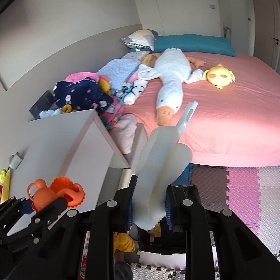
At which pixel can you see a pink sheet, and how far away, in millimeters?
(246,120), 534 millimeters

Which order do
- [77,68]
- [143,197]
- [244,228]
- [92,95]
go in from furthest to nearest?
[77,68] → [92,95] → [143,197] → [244,228]

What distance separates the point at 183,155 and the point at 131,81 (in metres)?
0.836

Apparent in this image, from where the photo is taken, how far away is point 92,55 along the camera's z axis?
91.1 cm

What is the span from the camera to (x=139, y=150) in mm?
680

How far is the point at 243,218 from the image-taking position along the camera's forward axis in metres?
0.555

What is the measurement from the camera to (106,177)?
1.843ft

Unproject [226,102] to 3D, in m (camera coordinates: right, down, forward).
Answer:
(0.496, -0.225, 0.625)

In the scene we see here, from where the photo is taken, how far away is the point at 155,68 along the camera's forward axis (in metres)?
0.854

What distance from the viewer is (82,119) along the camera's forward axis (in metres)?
0.317

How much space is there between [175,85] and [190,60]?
625 mm

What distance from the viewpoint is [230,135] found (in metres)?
0.600

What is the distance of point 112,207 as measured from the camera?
7.3 cm

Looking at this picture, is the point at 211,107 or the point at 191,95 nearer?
the point at 211,107

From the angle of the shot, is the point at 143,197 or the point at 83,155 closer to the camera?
the point at 143,197

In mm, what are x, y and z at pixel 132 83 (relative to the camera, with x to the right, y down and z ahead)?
(-50, -364, 803)

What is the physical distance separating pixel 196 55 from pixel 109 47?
0.952 m

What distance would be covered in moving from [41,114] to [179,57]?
3.189 ft
